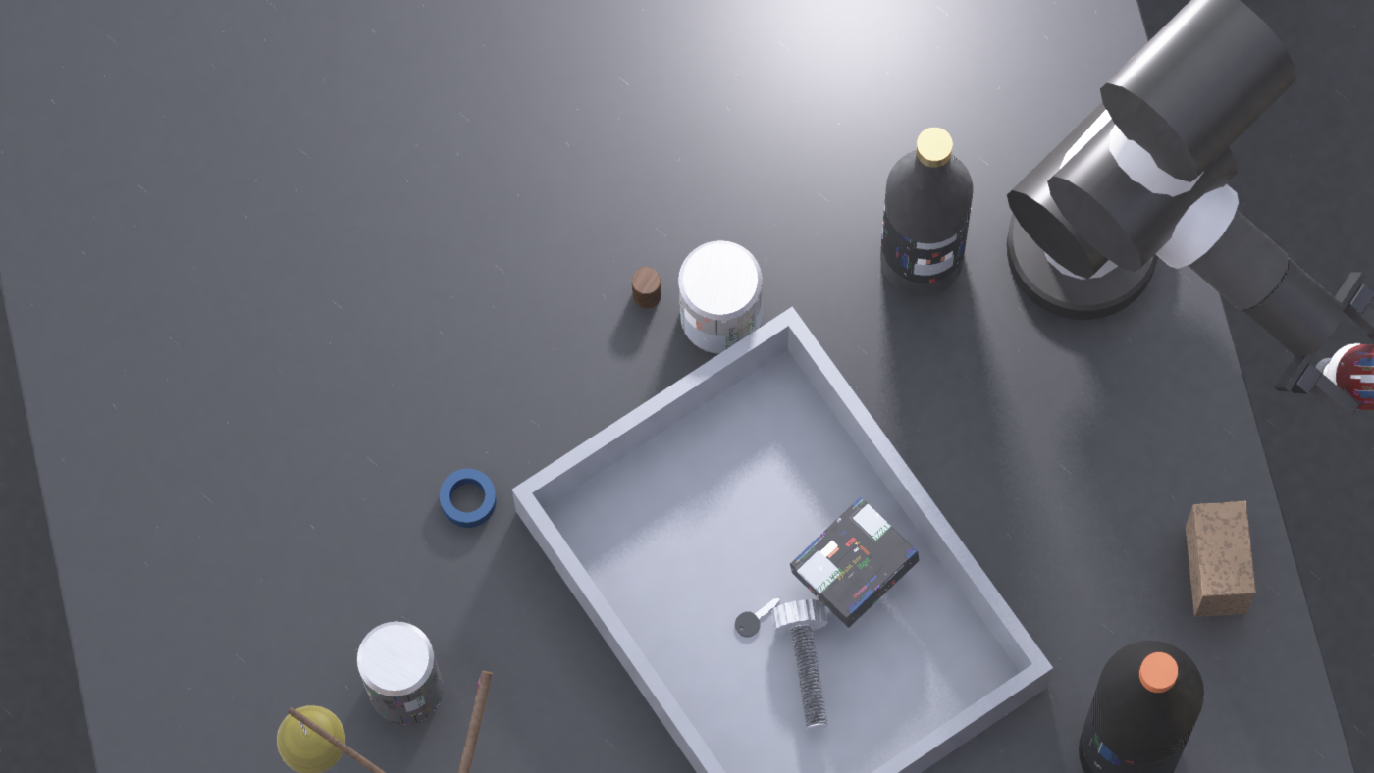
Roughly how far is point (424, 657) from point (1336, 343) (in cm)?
151.7

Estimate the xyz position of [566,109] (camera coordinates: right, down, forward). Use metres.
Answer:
(-0.111, -0.256, 4.043)

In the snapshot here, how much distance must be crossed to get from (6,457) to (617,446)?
122.0cm

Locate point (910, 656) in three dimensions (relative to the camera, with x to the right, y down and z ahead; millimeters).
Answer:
(198, 240, 3885)

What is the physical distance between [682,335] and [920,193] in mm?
312

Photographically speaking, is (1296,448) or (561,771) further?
(1296,448)

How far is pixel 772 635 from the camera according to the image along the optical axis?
389.2 centimetres

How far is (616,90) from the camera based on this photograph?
4.048m

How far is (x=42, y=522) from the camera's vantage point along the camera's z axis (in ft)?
16.000

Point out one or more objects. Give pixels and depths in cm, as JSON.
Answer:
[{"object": "cylinder", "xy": [646, 287], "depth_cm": 394.6}, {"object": "ball", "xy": [312, 744], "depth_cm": 358.8}]

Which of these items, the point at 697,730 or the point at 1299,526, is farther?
the point at 1299,526

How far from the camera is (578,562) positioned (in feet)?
12.599

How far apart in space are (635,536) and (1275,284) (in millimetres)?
666

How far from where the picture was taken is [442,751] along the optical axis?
3.869 m

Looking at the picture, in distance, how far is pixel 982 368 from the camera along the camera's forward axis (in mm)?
3964

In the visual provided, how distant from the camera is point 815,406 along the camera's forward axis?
3953mm

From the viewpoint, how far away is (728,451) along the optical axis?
12.934 ft

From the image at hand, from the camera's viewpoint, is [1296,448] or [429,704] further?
[1296,448]
